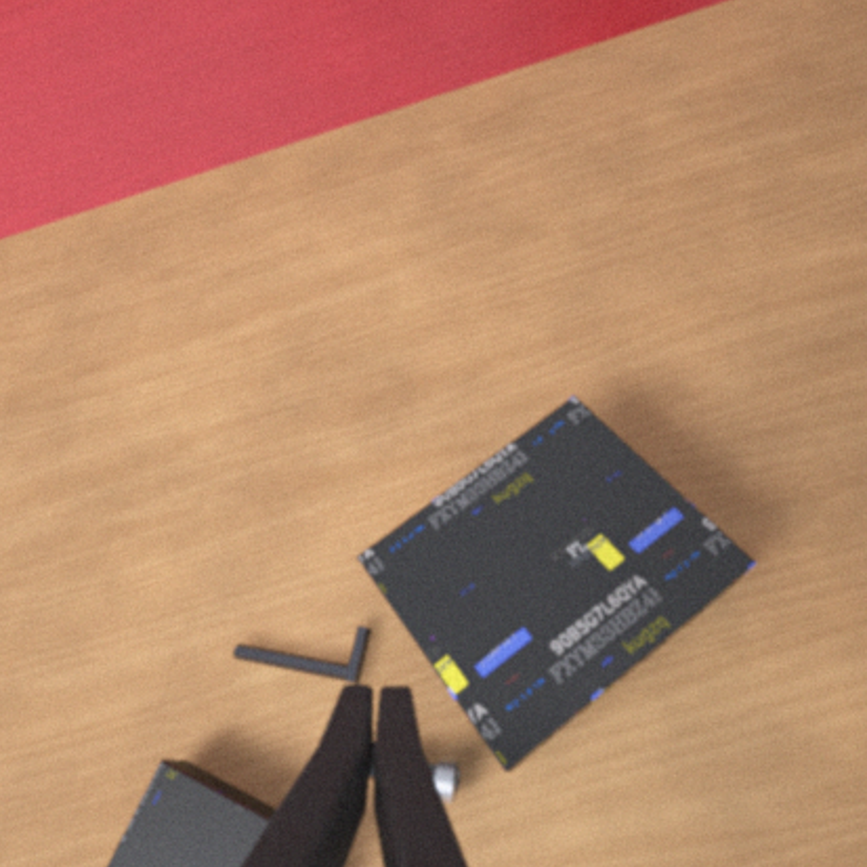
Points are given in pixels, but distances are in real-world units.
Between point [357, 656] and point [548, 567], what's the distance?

0.074 m.

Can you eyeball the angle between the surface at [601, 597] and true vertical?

90°.

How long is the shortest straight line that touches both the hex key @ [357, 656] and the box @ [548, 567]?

0.011 m.

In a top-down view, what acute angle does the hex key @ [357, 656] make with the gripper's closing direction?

11°.

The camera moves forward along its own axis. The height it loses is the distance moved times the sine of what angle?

59°.

